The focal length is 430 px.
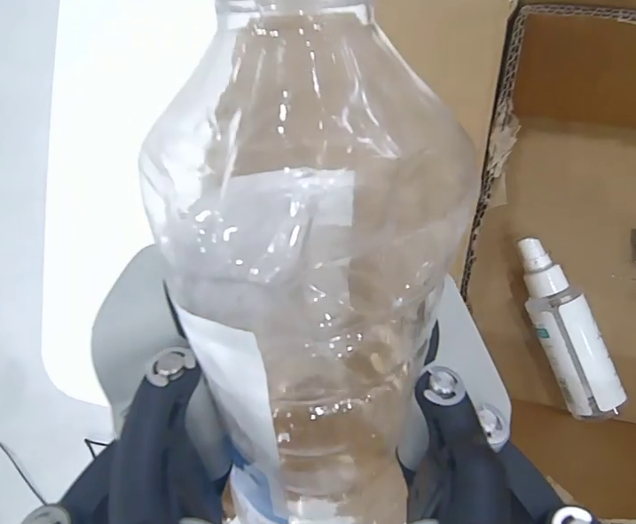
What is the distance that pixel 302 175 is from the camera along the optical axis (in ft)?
0.229

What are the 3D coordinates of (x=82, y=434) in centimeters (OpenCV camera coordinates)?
(-67.2, 48.9, 115.7)

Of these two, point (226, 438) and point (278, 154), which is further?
point (226, 438)

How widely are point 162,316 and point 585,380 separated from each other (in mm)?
301

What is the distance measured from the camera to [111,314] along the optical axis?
0.351ft

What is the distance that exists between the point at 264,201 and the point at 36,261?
1354 millimetres

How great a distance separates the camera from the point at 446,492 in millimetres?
73

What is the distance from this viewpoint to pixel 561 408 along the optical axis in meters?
0.325

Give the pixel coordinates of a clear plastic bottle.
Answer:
(302, 180)

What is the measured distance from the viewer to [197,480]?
83 millimetres

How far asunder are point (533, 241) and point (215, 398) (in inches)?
11.05

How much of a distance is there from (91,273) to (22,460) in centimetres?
117.7

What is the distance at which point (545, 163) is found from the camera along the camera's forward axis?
323 millimetres

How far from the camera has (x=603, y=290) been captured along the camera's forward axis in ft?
1.038

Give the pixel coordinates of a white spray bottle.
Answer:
(573, 333)

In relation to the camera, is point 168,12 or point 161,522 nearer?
point 161,522

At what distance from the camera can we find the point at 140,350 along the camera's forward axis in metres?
0.098

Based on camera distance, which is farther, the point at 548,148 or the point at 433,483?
the point at 548,148

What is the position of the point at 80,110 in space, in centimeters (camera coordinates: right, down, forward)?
(-24.6, -15.7, 43.4)
